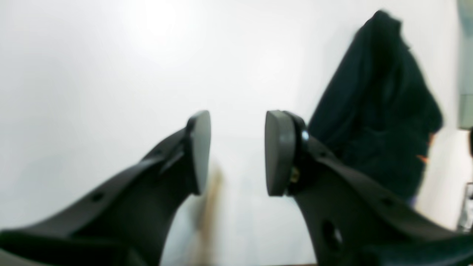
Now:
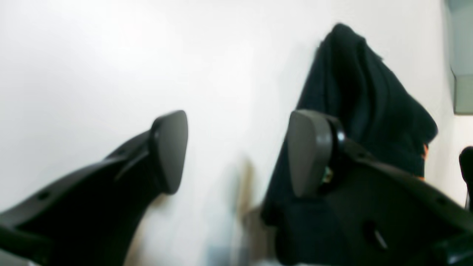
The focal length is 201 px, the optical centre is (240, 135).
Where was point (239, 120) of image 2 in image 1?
[293, 67]
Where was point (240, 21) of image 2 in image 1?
out of view
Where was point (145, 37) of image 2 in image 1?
out of view
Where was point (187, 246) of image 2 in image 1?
[245, 152]
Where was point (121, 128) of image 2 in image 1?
[217, 47]
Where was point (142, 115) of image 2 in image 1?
[231, 42]
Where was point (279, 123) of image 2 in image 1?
[320, 80]
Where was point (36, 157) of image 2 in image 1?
[164, 51]
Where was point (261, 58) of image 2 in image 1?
[314, 24]
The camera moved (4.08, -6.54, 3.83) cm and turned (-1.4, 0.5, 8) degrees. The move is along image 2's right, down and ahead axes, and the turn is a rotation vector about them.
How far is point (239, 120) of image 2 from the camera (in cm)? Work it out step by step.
Match in image 1: (293, 67)
Lens distortion: small
With the camera's turn undone = (293, 67) rotated by (1.4, -0.5, -8) degrees = (281, 55)
Parallax in y = 55 − 120 = -65 px
Pixels from centre = 55 − 135 = -80 px
Depth = (focal length × move down − pixels from centre × move ahead) / parallax = (201 × (-6.54) − (-80) × 3.83) / (-65) = (-1314.54 − (-306.4)) / (-65) = -1008.14 / (-65) = 15.5 cm
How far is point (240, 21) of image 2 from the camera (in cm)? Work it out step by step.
Match in image 1: out of view, so can't triangulate
Depth by eye ≈ 15.8 cm
